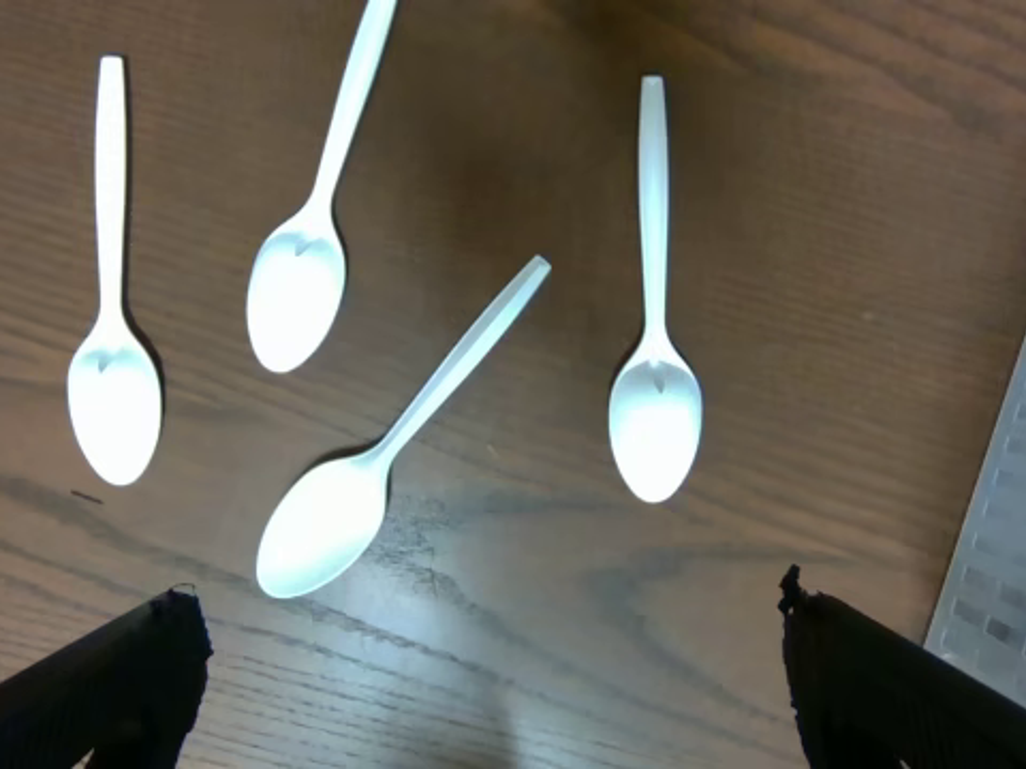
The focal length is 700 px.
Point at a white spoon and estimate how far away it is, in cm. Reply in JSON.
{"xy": [114, 381], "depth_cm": 27.5}
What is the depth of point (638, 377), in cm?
28.1
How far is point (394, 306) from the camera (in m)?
0.279
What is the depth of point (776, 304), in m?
0.281
